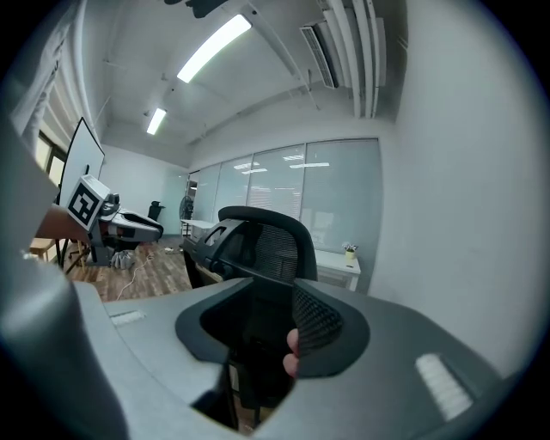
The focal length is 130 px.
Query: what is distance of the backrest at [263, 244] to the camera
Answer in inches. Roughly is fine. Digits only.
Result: 12
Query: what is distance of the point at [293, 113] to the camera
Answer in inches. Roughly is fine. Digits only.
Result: 80
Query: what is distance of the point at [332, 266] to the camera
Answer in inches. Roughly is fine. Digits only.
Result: 42
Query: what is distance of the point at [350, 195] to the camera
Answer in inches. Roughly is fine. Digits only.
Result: 61
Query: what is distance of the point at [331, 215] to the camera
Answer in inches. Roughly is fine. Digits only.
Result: 65
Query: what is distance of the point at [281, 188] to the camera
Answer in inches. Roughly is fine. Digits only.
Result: 82
